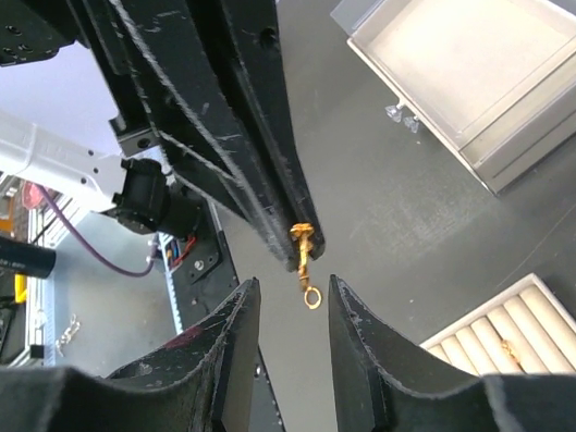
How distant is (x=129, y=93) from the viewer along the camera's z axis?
0.614 ft

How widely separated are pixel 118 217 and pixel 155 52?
0.45 m

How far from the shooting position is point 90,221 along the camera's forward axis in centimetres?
89.8

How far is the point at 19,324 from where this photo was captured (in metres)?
3.04

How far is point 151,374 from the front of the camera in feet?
0.23

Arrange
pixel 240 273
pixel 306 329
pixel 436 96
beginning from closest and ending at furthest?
pixel 436 96
pixel 306 329
pixel 240 273

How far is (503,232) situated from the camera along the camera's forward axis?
0.37 meters

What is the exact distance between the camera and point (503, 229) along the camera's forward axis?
370 mm

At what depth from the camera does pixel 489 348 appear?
13.07 inches

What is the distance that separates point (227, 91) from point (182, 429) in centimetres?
12.7

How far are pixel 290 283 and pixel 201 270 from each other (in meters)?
0.16

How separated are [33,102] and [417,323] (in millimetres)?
756

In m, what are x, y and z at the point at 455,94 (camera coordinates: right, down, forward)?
(0.155, -0.113, 0.391)

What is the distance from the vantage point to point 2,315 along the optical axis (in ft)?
10.53

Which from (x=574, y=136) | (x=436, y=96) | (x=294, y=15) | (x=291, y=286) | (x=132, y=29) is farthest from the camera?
(x=294, y=15)

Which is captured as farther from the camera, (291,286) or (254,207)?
(291,286)

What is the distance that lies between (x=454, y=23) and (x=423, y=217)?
19.2 centimetres

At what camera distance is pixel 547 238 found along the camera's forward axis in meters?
0.34

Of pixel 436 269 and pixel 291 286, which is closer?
pixel 436 269

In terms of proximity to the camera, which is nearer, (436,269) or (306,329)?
(436,269)

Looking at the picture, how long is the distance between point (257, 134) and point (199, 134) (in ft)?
0.12

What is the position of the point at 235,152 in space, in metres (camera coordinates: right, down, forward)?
(-0.018, -0.022, 0.152)

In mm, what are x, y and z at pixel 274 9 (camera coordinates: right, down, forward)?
(-4, -72, 150)
